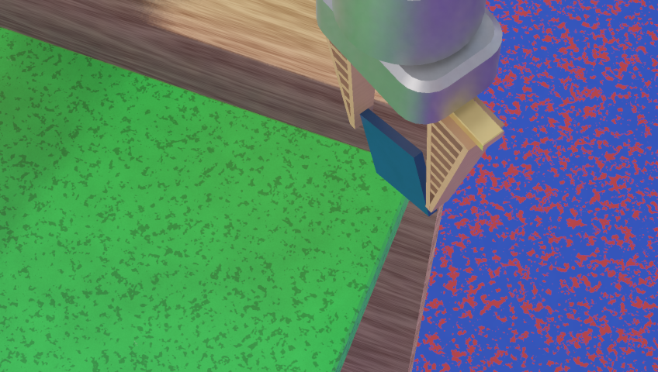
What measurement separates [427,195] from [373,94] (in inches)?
2.59

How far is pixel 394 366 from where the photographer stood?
1.493 meters

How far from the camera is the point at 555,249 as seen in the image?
1759 millimetres

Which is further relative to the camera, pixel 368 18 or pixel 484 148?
pixel 484 148

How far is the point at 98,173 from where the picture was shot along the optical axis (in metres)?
1.081

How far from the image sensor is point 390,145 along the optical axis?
3.056 ft

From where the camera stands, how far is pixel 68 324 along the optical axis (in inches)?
40.55

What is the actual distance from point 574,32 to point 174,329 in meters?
0.970

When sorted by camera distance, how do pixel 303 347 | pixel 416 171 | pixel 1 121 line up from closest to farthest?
pixel 416 171
pixel 303 347
pixel 1 121

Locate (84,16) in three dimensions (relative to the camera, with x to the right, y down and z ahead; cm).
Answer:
(-16.9, -11.8, 118.0)

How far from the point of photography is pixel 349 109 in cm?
94.3

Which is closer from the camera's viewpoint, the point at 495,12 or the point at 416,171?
the point at 416,171

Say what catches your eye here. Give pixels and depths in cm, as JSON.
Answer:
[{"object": "tile", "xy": [396, 160], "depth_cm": 93.7}]

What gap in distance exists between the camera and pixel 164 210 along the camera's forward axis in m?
1.070

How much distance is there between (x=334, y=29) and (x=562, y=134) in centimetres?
103.7

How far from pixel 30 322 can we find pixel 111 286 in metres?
0.053

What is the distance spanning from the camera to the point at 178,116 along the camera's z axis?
1.104 m

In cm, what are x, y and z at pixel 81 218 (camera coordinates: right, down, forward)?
(-15.5, 2.0, 106.5)
